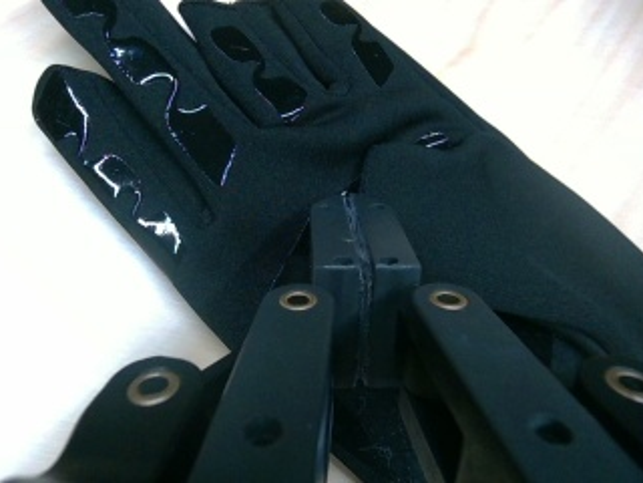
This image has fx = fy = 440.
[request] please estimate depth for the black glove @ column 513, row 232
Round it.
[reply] Roughly 5 in.
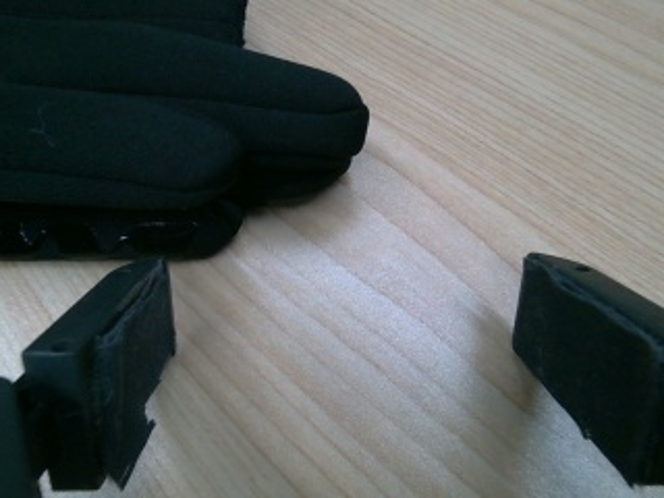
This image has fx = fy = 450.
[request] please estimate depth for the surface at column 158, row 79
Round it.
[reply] Roughly 4 in.
